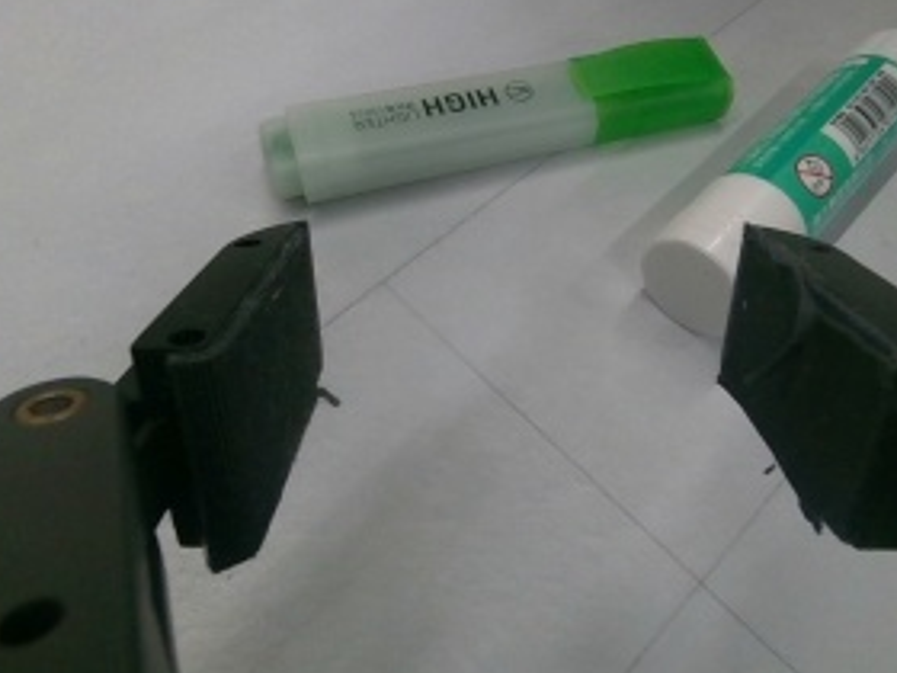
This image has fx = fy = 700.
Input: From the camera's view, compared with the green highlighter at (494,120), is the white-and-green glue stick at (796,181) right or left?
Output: Right.
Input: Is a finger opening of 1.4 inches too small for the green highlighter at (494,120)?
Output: No.
